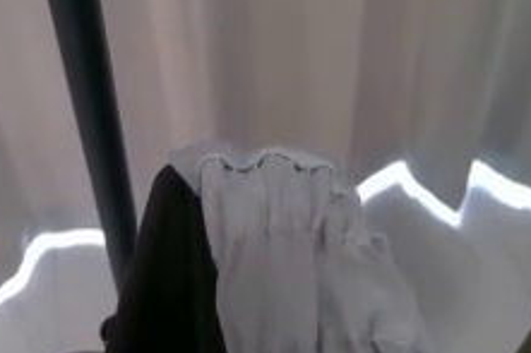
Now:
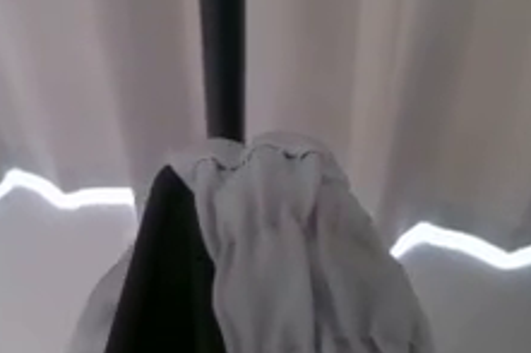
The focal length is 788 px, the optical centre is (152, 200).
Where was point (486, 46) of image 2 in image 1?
[273, 4]
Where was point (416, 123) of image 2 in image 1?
[229, 96]
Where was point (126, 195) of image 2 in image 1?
out of view
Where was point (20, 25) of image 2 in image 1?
out of view
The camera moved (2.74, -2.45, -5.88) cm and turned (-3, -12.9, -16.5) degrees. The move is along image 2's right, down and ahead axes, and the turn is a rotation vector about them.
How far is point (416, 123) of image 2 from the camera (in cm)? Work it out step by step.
In image 1: (229, 96)
Lens distortion: small
Without the rotation = (229, 96) rotated by (3, 12.9, 16.5) degrees = (449, 102)
Parallax in x = 449 - 416 = 33 px
Pixels from centre = 449 - 152 = 297 px
Depth = (focal length × move right - pixels from centre × move ahead) / parallax = (788 × 2.74 - 297 × (-5.88)) / 33 = (2159.12 - (-1746.36)) / 33 = 3905.48 / 33 = 118.3 cm
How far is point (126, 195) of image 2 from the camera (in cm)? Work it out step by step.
In image 1: out of view, so can't triangulate
Depth by eye ≈ 151.5 cm
